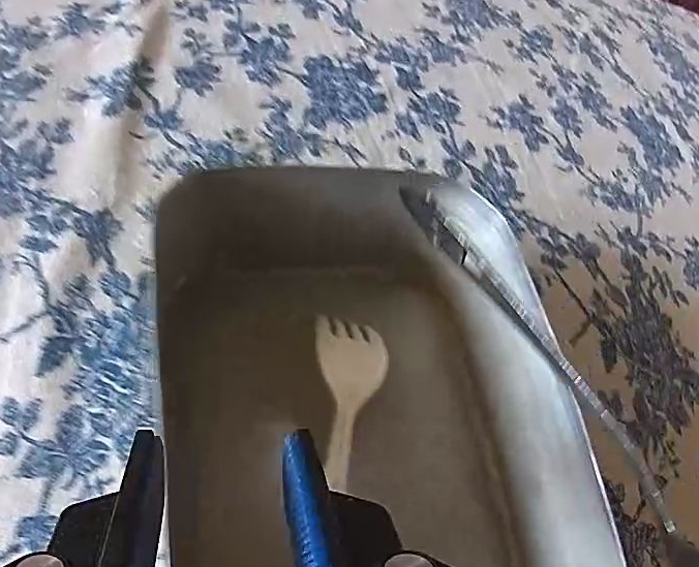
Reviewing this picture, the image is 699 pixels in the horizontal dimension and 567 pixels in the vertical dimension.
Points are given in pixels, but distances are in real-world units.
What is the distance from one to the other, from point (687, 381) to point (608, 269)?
0.228ft

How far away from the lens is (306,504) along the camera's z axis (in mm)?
99

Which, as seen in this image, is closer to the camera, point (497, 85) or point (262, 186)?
point (262, 186)

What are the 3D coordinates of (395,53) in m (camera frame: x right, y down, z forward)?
(0.033, -0.143, 0.380)

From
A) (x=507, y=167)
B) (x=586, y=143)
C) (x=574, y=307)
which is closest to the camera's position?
(x=574, y=307)

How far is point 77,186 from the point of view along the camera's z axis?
0.253 meters

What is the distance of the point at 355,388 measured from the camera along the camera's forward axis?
0.224 m

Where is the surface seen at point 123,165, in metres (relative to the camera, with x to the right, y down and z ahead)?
(-0.099, -0.053, 0.266)

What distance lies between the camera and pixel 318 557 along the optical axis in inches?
3.43

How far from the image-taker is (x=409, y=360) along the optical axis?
24.0 cm

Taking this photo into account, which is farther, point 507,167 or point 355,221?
point 507,167

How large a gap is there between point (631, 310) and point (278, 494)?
19.7cm

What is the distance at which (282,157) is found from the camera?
0.293m

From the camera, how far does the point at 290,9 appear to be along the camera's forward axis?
385 mm

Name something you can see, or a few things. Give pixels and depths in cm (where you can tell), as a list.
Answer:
- metal utensil (570, 369)
- white plastic fork (347, 404): 22.1 cm
- grey metal tray (559, 417): 18.7 cm

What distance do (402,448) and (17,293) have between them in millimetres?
153

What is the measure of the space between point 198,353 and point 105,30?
8.81 inches

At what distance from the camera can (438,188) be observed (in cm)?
22.6
